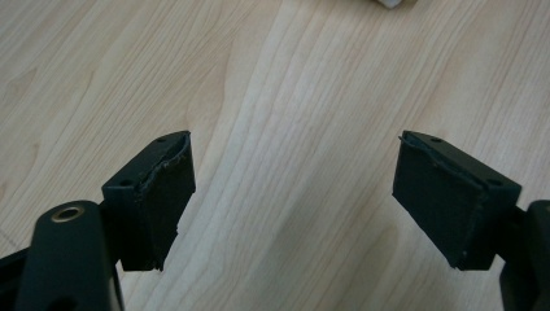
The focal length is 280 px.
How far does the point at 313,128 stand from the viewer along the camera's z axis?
0.486ft

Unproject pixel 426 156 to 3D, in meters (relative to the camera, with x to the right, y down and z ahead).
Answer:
(0.043, 0.000, 0.080)

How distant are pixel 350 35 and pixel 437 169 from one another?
0.372ft

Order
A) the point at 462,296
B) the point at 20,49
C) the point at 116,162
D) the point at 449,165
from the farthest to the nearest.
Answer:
1. the point at 20,49
2. the point at 116,162
3. the point at 462,296
4. the point at 449,165

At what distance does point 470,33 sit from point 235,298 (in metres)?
0.176

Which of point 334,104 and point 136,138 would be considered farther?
point 136,138

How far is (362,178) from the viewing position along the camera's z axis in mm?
133

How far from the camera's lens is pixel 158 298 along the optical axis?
0.137 metres

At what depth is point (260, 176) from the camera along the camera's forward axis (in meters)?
0.146

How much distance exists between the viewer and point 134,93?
0.627 ft

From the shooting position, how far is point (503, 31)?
0.460 feet

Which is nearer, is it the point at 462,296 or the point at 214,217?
the point at 462,296

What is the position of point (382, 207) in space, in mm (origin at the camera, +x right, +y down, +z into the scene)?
(48, 23, 126)

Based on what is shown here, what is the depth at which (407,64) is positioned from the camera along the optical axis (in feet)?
0.483

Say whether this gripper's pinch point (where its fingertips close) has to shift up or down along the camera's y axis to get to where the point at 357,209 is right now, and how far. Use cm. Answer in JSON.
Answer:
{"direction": "down", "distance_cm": 2.9}

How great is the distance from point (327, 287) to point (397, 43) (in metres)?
0.130

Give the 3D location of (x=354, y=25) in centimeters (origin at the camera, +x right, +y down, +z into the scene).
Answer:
(4.7, -7.7, 16.4)

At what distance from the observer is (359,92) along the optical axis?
148 mm

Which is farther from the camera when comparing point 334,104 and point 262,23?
point 262,23

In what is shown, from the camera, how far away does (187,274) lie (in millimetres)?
138

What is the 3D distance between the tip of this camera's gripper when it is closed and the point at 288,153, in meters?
0.039

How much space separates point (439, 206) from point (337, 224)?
0.057 m

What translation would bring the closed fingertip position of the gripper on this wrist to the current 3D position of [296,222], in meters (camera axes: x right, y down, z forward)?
(0.005, 0.036, 0.026)

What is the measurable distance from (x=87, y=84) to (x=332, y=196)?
19.5 cm

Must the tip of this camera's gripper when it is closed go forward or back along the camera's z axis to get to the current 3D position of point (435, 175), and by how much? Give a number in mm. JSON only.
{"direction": "back", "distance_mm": 30}

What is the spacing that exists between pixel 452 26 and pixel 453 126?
0.059 m

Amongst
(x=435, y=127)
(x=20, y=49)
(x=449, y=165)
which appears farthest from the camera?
(x=20, y=49)
